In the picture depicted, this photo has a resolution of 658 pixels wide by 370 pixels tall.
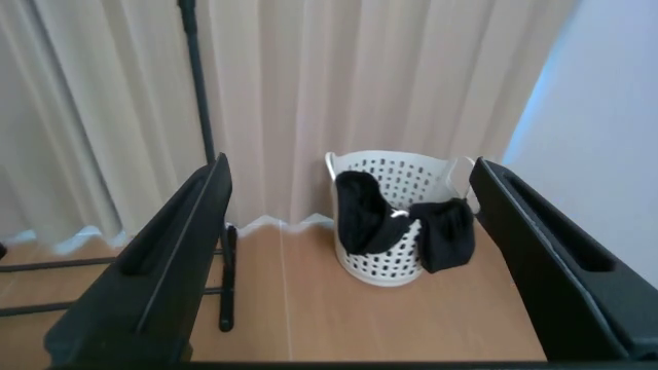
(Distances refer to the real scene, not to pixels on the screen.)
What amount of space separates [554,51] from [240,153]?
1.03 m

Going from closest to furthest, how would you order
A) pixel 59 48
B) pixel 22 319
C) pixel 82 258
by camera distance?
1. pixel 59 48
2. pixel 22 319
3. pixel 82 258

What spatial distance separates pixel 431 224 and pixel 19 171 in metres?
1.20

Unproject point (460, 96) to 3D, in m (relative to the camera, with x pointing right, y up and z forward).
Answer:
(0.435, 0.289, 1.089)

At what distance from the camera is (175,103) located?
0.98 meters

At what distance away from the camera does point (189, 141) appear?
42.19 inches

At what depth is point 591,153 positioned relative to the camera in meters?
0.93

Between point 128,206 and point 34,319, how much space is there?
1.296 feet

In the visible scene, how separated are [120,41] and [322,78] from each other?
539 mm

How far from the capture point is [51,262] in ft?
3.63

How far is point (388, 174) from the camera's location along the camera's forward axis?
125.3 cm

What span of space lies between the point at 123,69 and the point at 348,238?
0.77 metres

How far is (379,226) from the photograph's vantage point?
84.6 cm

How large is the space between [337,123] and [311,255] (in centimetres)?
48.2

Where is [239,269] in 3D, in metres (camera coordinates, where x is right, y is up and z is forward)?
(-0.300, -0.291, 1.144)

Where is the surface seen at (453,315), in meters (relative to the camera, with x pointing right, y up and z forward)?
(0.405, -0.415, 1.060)

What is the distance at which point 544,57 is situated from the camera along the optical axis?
3.364 feet

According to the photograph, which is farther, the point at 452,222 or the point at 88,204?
the point at 88,204

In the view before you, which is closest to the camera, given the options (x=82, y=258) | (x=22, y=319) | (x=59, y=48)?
(x=59, y=48)

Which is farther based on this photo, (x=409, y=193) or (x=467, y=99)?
(x=409, y=193)

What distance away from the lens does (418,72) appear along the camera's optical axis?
1021 millimetres

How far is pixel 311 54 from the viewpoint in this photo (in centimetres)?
93.6

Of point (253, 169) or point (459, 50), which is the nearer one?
point (459, 50)
